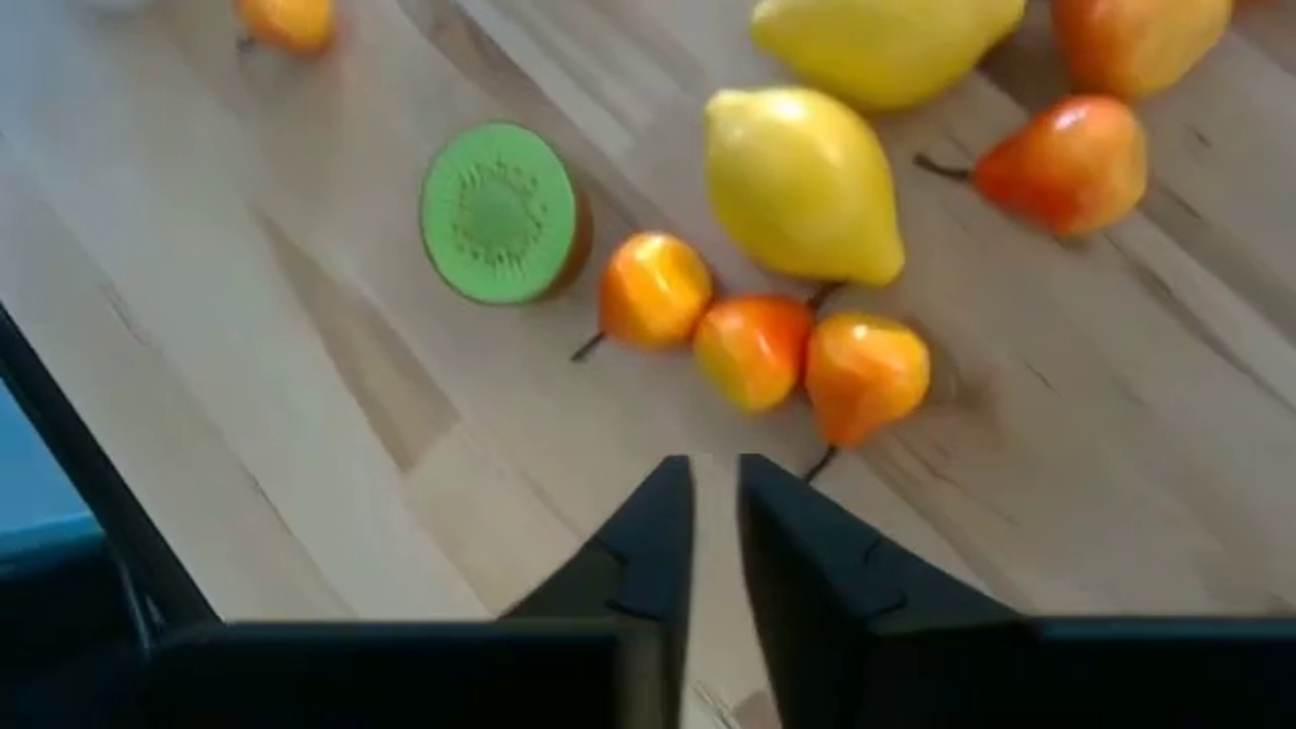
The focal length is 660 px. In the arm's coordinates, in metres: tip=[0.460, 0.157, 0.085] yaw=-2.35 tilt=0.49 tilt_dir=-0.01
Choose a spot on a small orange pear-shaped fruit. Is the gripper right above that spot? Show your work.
Small orange pear-shaped fruit: at (865, 353)
Where the gripper would land: (802, 426)
Error right in the picture ~ 0.019 m
Error up in the picture ~ 0.021 m
Picture right, in the arm's axes = (cos(yaw), sin(yaw)) = (cos(-2.35), sin(-2.35)) = (-0.703, -0.711)
Picture up, in the arm's axes = (-sin(yaw), cos(yaw)) = (0.711, -0.703)
Move = error right * picture right + error up * picture up = 0.019 * (-0.703, -0.711) + 0.021 * (0.711, -0.703) = (0.002, -0.028) m
Goal = tip + move = (0.460, 0.157) + (0.002, -0.028) = (0.462, 0.129) m
Length of the move = sqrt(0.002**2 + (-0.028)**2) = 0.028 m
Lined up (within 0.02 m)? 0.028 >= 0.02, so no
